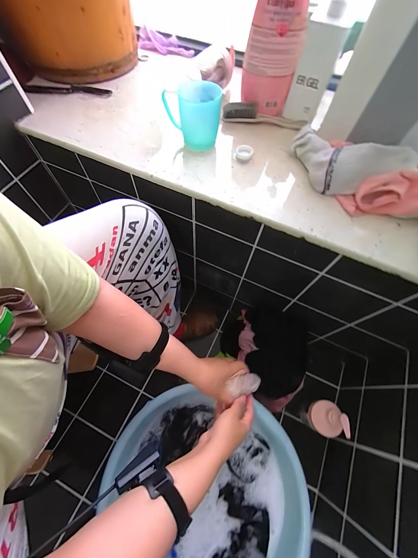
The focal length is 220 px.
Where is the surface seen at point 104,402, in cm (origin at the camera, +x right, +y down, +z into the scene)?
(-38.9, 45.5, 80.5)

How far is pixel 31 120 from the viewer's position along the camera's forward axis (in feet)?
1.663

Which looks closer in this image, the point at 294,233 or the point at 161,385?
the point at 294,233

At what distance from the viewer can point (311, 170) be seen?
0.436 m

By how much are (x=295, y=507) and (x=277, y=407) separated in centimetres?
21.4

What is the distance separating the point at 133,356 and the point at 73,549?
0.213 metres

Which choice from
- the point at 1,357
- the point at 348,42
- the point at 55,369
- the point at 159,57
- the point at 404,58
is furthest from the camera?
the point at 159,57

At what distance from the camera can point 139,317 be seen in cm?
35.8

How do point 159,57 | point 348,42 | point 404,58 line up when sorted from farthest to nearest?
point 159,57
point 348,42
point 404,58

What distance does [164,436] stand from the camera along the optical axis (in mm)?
553

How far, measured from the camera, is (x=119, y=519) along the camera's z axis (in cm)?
25.9

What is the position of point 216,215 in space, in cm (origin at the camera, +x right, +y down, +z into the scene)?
(1.5, -13.0, 46.1)

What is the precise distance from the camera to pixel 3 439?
195 millimetres

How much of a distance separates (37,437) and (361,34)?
0.762 metres

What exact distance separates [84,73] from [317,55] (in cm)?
54.2

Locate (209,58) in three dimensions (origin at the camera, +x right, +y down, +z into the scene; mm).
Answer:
(1, -501, 517)

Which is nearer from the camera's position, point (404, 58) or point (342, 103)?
point (404, 58)

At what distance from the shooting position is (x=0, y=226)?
20.0 cm

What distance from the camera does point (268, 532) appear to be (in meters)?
0.477

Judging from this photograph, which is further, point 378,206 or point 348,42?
point 348,42

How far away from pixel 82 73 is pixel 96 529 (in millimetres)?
877

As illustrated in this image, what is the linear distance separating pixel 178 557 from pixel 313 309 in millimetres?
631

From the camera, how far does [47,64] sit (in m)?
0.544
